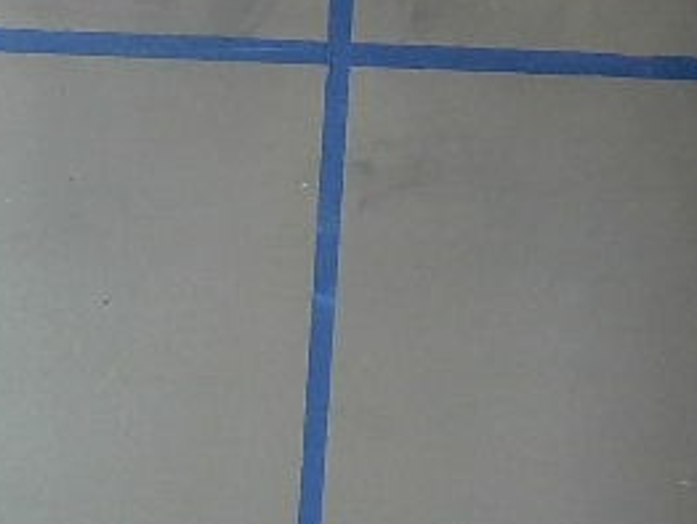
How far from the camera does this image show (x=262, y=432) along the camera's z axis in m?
0.539

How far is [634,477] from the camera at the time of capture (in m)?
0.560

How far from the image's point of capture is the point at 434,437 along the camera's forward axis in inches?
21.55

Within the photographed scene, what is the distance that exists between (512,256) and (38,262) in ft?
0.665

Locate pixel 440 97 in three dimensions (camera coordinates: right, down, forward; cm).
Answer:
(3.8, -7.0, 52.6)

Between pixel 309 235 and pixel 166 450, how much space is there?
113 millimetres

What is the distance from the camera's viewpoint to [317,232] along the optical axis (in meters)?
0.528

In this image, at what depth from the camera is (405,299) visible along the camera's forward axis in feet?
1.762

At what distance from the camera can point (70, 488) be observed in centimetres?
53.3

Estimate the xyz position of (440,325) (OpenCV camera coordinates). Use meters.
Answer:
(0.039, 0.027, 0.540)

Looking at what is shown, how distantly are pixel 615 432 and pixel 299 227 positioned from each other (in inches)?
6.45

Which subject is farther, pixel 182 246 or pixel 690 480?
pixel 690 480

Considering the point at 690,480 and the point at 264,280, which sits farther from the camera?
the point at 690,480

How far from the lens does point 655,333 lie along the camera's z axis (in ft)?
1.809

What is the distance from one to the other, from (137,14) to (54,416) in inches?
6.97

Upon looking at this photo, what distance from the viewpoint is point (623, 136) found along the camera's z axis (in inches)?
21.15

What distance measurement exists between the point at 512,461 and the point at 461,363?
0.049 m

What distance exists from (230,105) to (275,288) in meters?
0.081

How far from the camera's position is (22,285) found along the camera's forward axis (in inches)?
20.36

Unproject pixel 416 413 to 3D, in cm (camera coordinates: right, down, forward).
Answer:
(2.9, 6.5, 54.5)
